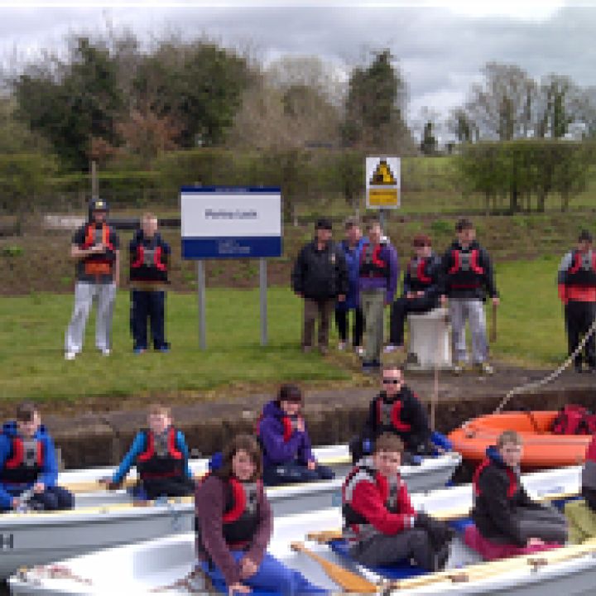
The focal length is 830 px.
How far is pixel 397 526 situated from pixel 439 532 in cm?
36

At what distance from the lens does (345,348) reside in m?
12.0

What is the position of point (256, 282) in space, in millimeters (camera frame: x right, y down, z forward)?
(-1057, -387, 20969)

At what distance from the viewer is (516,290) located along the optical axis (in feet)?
63.3

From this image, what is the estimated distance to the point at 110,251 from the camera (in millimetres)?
10898

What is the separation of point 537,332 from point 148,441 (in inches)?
340

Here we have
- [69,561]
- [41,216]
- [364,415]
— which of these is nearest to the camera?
[69,561]

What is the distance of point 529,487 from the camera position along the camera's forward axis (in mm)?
7656

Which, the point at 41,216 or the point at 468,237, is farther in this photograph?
the point at 41,216

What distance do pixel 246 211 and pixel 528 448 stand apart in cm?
516

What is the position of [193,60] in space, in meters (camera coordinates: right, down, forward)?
(-4.69, -10.62, 37.12)

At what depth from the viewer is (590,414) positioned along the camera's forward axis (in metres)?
9.58

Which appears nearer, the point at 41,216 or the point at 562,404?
the point at 562,404

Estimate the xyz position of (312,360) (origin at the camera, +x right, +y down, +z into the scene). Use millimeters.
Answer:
(196, 847, 11234)

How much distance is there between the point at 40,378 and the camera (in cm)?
987

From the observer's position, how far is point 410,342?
1120 centimetres

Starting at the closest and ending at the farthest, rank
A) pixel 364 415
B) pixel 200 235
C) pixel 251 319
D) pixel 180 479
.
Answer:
1. pixel 180 479
2. pixel 364 415
3. pixel 200 235
4. pixel 251 319

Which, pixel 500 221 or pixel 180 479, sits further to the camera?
pixel 500 221

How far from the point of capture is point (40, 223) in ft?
75.2

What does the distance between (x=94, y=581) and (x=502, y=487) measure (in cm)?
292

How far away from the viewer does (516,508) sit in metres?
6.09

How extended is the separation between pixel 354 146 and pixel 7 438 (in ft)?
69.0

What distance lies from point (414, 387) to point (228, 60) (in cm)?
3011
